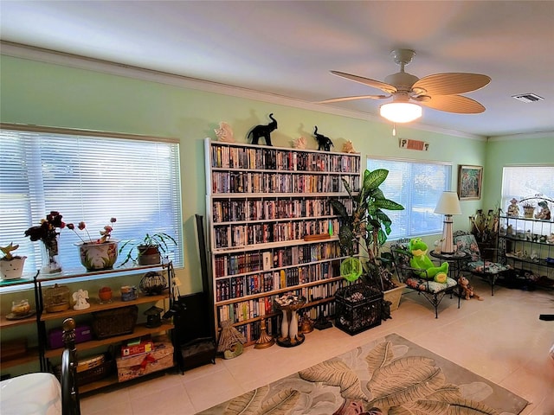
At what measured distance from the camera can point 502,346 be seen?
112 inches

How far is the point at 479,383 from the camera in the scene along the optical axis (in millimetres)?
2303

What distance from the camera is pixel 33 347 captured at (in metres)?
2.14

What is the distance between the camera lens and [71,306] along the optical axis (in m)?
2.16

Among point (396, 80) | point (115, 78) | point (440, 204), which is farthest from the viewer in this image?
point (440, 204)

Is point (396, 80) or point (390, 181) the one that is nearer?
point (396, 80)

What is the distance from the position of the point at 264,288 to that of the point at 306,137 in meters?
1.80

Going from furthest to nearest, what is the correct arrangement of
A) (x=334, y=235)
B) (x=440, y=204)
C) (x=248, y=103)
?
1. (x=440, y=204)
2. (x=334, y=235)
3. (x=248, y=103)

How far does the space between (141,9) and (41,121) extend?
125 centimetres

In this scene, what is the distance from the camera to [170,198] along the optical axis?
266cm

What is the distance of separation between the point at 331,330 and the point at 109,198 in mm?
2643

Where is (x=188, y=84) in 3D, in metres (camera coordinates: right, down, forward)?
(-0.82, -1.14, 2.62)

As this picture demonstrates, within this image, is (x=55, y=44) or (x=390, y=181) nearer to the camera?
(x=55, y=44)

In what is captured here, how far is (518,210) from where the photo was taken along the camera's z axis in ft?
16.3

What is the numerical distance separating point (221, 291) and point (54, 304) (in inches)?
50.6

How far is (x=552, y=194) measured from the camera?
464 centimetres

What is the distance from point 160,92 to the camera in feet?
8.28

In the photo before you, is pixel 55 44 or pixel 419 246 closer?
pixel 55 44

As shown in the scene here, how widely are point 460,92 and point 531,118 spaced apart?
3.22m

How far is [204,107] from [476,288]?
488 centimetres

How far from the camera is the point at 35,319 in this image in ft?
6.48

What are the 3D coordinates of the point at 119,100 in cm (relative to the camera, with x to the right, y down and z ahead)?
(-131, -89, 236)

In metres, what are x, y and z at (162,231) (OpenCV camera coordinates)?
(-1.07, 0.22, 2.63)
